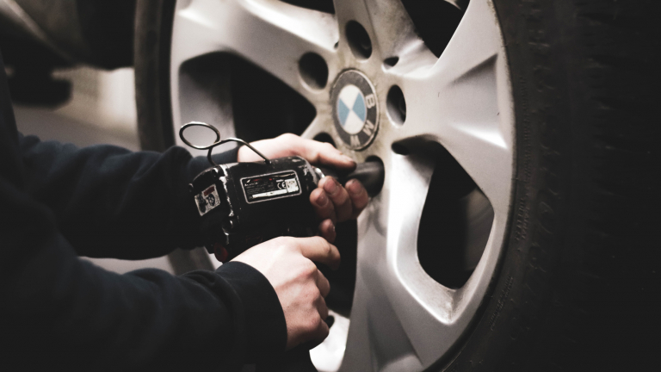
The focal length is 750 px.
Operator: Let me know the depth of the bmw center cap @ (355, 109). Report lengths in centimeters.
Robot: 64.9 cm
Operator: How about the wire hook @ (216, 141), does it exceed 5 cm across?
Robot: Nope
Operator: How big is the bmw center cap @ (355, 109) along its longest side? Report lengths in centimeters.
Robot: 6.9 cm
